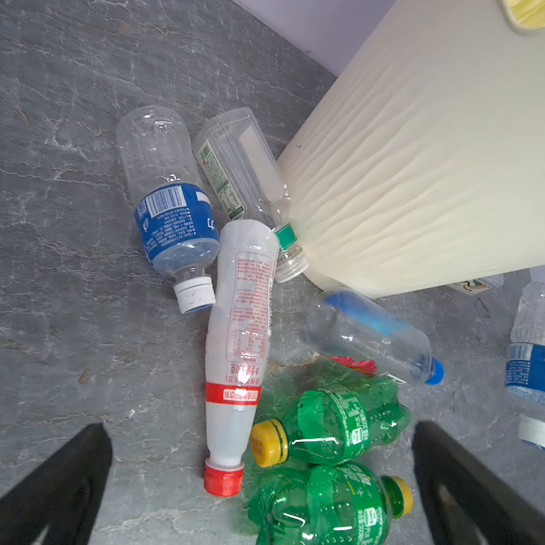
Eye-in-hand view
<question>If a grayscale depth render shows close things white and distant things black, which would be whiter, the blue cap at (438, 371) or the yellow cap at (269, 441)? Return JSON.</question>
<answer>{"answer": "the yellow cap"}</answer>
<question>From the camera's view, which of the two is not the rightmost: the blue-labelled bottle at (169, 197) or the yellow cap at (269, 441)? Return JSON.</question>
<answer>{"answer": "the blue-labelled bottle"}</answer>
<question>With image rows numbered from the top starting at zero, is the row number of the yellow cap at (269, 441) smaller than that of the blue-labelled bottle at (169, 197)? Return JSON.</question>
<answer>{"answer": "no"}</answer>
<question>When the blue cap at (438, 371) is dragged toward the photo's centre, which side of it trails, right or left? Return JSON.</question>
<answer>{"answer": "right"}</answer>
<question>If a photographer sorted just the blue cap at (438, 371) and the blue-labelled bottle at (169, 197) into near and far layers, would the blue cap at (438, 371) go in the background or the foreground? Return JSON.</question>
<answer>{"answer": "the background"}</answer>
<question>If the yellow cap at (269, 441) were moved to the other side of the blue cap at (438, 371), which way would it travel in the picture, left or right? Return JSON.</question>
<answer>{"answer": "right"}</answer>
